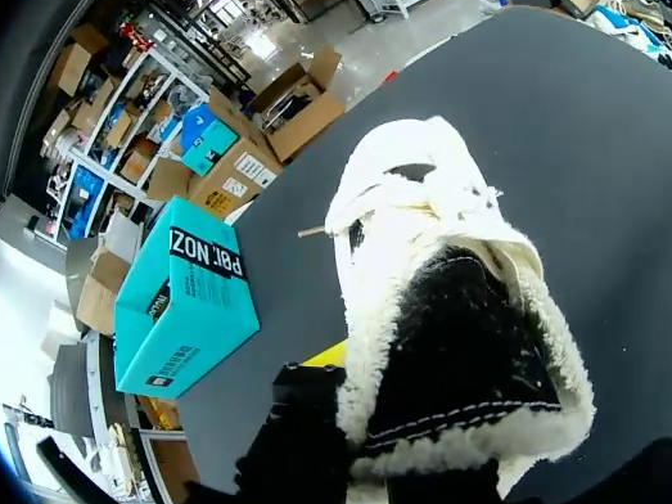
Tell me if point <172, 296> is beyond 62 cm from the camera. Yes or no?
no
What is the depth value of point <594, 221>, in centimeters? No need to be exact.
17 cm
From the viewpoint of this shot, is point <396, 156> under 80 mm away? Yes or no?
no
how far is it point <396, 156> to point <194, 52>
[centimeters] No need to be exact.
277 cm
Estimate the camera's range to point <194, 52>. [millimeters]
1743 mm
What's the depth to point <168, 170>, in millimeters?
1395 mm
